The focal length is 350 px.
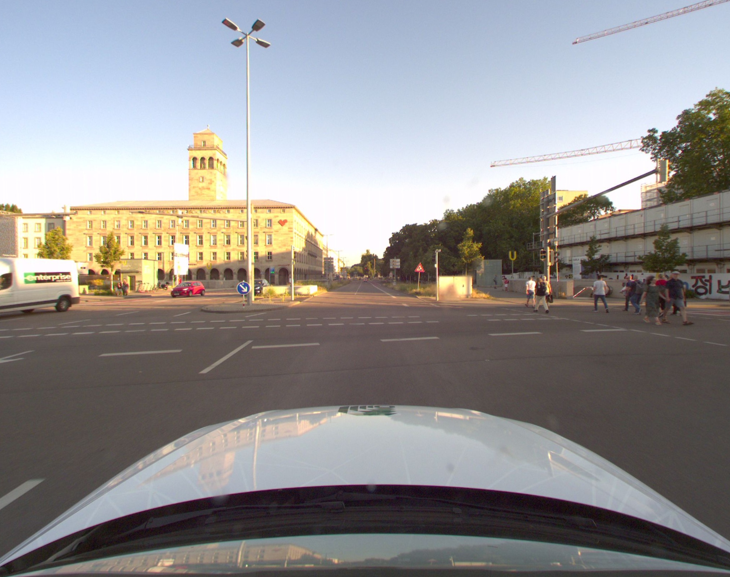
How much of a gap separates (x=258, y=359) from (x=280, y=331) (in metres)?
3.64

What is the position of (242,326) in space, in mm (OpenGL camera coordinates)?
(-4157, -1266, -11774)

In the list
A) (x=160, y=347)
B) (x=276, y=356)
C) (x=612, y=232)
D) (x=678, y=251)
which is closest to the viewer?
(x=276, y=356)

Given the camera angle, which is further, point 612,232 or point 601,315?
point 612,232

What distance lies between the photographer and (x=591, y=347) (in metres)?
7.63

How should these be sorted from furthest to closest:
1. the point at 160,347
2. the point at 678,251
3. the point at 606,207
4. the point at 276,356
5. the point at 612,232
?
the point at 606,207 → the point at 612,232 → the point at 678,251 → the point at 160,347 → the point at 276,356

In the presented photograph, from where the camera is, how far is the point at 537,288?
53.3 feet

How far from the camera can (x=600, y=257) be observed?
141 ft

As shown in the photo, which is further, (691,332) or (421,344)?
(691,332)

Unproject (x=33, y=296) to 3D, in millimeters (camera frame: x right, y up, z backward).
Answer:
(-15602, -355, -16218)

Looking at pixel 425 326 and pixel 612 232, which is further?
pixel 612 232

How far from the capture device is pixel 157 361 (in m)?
6.85

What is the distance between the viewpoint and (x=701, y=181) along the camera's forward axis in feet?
120

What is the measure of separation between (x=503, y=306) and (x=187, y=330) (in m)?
17.4

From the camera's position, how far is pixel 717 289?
27.5m

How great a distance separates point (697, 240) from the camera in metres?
30.8

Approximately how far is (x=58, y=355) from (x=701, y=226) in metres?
43.1

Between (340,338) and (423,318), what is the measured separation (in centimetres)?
542

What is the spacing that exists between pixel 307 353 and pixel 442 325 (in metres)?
5.57

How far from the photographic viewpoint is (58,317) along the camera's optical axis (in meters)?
16.4

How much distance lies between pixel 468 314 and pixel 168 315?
45.0 ft

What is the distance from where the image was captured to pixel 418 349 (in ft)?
25.0

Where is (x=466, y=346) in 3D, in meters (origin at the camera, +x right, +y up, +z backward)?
(2.31, -1.30, -7.98)
